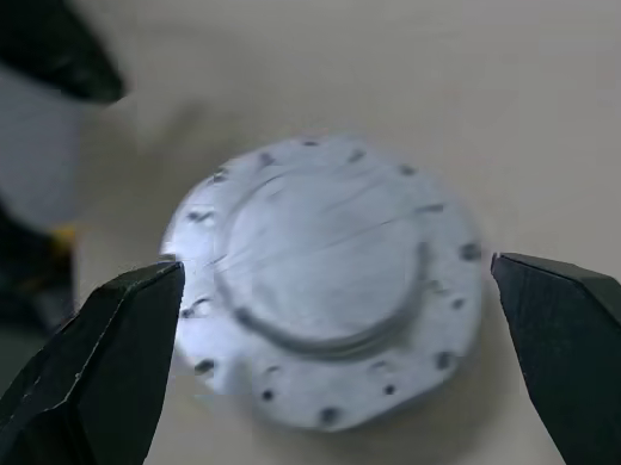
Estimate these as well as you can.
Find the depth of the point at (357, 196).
5.9 in

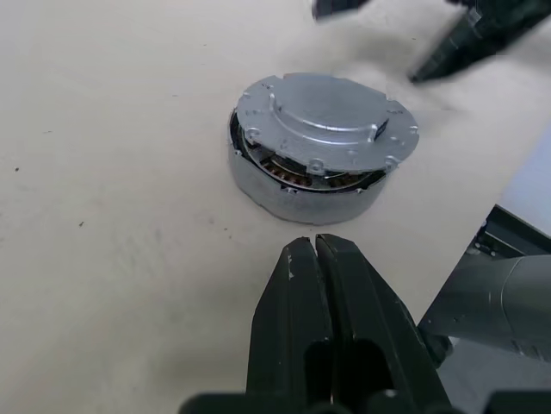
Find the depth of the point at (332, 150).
5.7 in

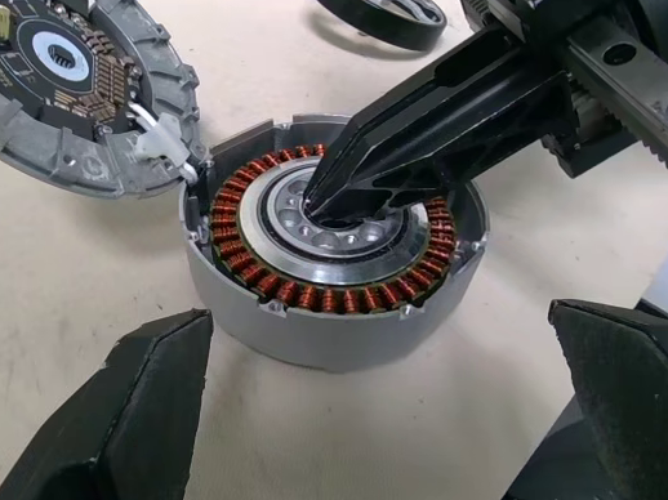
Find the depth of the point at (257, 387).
5.3 in

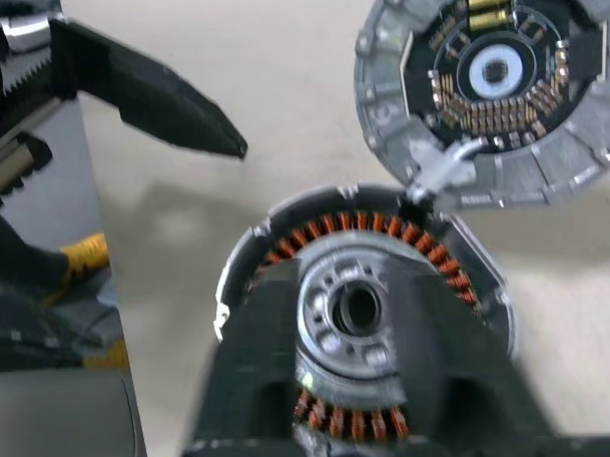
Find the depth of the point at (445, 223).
5.5 in

